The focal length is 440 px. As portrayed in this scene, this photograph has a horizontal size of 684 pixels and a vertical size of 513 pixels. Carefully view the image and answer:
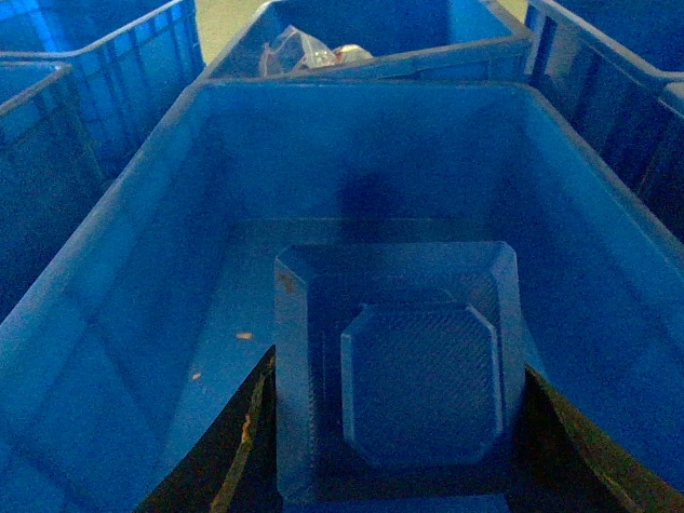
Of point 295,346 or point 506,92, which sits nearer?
point 295,346

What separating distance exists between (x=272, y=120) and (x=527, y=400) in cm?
40.9

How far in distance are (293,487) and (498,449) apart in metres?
0.04

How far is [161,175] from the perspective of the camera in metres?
0.32

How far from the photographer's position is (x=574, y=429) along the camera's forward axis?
2.61 inches

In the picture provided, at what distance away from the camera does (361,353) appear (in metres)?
0.07

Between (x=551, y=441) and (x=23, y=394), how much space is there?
0.20 meters

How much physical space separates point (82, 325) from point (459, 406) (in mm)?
209

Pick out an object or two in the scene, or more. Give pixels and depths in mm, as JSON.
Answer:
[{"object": "big empty blue bin", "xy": [129, 245], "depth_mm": 267}]

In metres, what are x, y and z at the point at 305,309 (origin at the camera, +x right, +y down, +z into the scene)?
(-0.006, 0.009, 0.071)

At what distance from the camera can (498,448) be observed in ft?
0.24

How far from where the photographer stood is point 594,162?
0.30m

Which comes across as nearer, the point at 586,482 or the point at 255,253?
the point at 586,482

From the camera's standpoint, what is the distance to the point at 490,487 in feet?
0.24

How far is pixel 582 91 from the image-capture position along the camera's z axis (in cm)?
56.6

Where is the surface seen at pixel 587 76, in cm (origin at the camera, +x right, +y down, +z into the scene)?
(31.2, -23.1, 55.2)

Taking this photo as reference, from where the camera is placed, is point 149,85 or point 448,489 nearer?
point 448,489

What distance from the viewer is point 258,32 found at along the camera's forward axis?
702mm
